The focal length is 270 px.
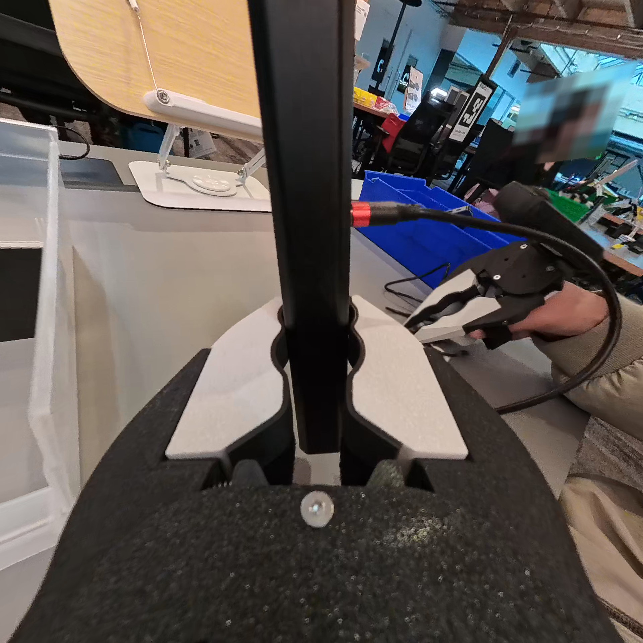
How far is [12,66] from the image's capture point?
1059 mm

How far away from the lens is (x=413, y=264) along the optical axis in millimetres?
469

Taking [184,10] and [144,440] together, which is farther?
[184,10]

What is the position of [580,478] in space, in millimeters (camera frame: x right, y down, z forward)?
(271, 164, 282)

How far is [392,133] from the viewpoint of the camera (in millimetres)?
2654

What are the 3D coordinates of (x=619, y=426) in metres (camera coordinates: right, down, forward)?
(0.328, 0.116, 0.297)

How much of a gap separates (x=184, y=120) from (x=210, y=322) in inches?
9.75

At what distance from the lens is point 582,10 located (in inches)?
180.78

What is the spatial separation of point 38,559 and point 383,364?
0.186m

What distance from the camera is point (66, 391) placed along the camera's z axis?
0.412ft

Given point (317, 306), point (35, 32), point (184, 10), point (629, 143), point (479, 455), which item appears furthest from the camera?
point (629, 143)

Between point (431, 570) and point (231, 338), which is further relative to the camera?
point (231, 338)

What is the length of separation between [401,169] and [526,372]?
3151 millimetres

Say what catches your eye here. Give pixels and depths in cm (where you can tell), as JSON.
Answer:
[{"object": "wooden stand", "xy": [167, 52], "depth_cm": 29.5}, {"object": "long black USB hub", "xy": [306, 174], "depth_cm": 7.2}, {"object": "blue bin", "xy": [418, 225]}, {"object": "red-collared plug", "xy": [362, 215], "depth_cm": 9.3}, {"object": "translucent plastic box", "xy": [45, 313], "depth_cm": 10.6}]

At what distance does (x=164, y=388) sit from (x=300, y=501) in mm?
52

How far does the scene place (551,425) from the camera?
301 mm

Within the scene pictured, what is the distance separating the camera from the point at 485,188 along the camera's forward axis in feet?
5.911

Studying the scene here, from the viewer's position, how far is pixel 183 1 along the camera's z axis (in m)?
0.294
